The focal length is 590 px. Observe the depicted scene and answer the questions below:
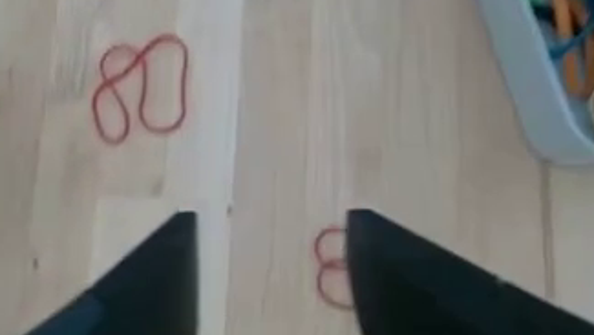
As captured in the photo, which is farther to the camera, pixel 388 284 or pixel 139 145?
pixel 139 145

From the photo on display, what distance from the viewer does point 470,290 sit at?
7.8 cm

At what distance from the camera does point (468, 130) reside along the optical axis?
1.257ft

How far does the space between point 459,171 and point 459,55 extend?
0.243 ft

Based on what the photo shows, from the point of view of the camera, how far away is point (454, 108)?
386mm

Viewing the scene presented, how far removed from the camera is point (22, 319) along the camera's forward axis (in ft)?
1.237

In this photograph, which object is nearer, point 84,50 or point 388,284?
point 388,284

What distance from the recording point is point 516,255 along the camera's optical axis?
1.217 ft

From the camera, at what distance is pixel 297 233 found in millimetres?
378

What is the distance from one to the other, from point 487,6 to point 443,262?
0.325m

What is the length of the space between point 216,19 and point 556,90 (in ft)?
0.707

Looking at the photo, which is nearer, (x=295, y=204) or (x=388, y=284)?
(x=388, y=284)

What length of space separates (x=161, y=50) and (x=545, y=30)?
0.815 feet

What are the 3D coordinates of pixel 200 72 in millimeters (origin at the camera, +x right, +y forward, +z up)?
(-66, 397, 65)

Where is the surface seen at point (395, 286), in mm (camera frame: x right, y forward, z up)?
(13, 86, -16)

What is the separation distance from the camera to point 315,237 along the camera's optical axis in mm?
377

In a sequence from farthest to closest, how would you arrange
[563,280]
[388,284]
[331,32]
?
[331,32] → [563,280] → [388,284]

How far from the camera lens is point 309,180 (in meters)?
0.383

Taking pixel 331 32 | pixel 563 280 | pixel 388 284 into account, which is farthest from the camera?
pixel 331 32

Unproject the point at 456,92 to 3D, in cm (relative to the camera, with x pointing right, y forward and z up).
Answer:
(9.8, 38.7, 4.8)

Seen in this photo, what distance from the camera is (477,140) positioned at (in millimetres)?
382

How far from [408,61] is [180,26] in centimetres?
15.6

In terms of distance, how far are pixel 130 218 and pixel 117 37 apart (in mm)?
129
